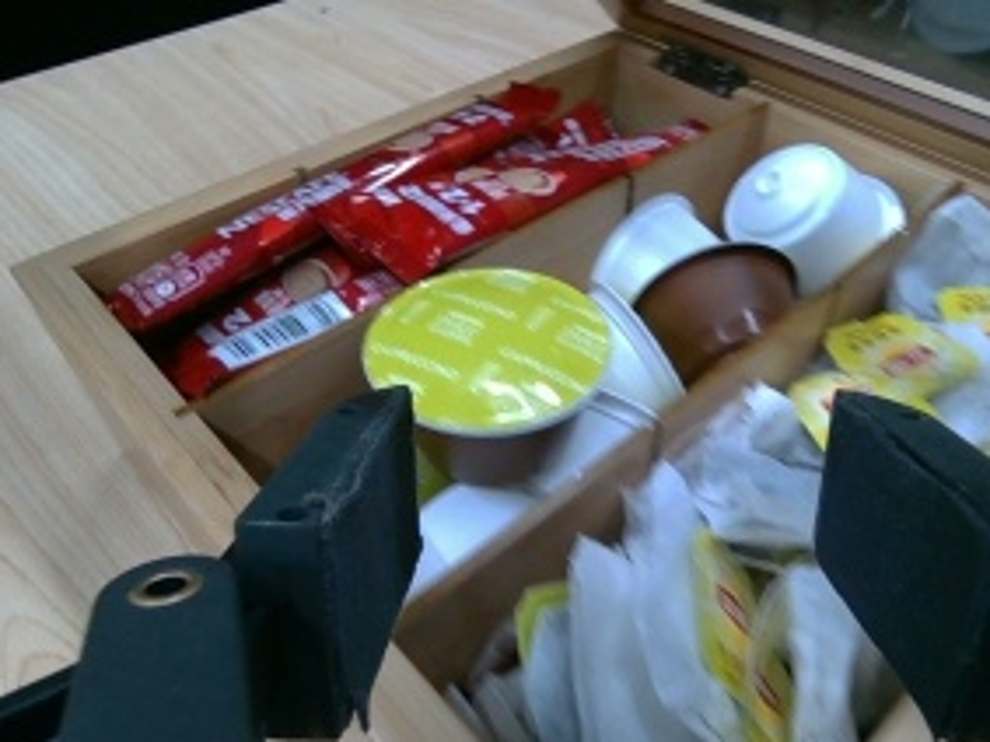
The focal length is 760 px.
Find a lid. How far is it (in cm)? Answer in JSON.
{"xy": [491, 341], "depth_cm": 16.1}
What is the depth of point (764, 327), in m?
0.20
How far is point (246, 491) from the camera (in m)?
0.14
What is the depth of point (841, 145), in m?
0.24
